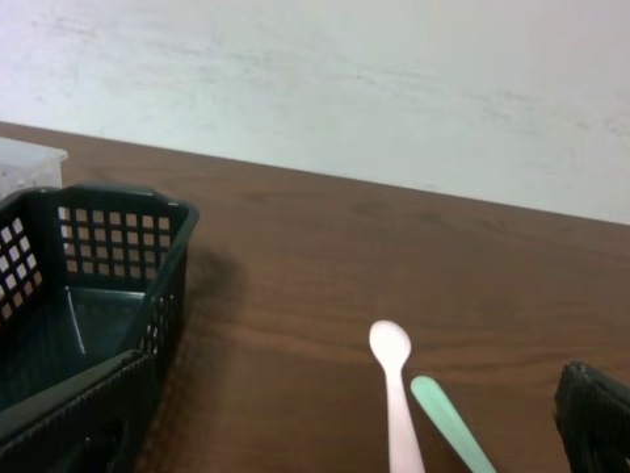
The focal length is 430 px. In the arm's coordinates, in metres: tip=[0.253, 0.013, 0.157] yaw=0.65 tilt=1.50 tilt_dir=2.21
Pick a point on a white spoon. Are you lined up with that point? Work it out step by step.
White spoon: at (387, 335)
Spot straight below the gripper: below the image
Error right in the image ~ 0.042 m
Error up in the image ~ 0.203 m
Image right, in the arm's axes = (cos(yaw), sin(yaw)) = (cos(0.65), sin(0.65)) = (0.796, 0.605)
Image up, in the arm's axes = (-sin(yaw), cos(yaw)) = (-0.605, 0.796)
Move = error right * image right + error up * image up = 0.042 * (0.796, 0.605) + 0.203 * (-0.605, 0.796) = (-0.089, 0.187) m
Goal = tip + move = (0.253, 0.013) + (-0.089, 0.187) = (0.164, 0.200) m
Length of the move = sqrt((-0.089)**2 + 0.187**2) = 0.207 m
Lined up (within 0.02 m)? 0.207 >= 0.02, so no
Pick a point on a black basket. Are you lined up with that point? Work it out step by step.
Black basket: at (61, 270)
Spot straight below the gripper: below the image
Error right in the image ~ -0.221 m
Error up in the image ~ 0.210 m
Image right, in the arm's axes = (cos(yaw), sin(yaw)) = (cos(0.65), sin(0.65)) = (0.796, 0.605)
Image up, in the arm's axes = (-sin(yaw), cos(yaw)) = (-0.605, 0.796)
Move = error right * image right + error up * image up = -0.221 * (0.796, 0.605) + 0.210 * (-0.605, 0.796) = (-0.303, 0.033) m
Goal = tip + move = (0.253, 0.013) + (-0.303, 0.033) = (-0.050, 0.046) m
Length of the move = sqrt((-0.303)**2 + 0.033**2) = 0.305 m
Lined up (within 0.02 m)? 0.305 >= 0.02, so no
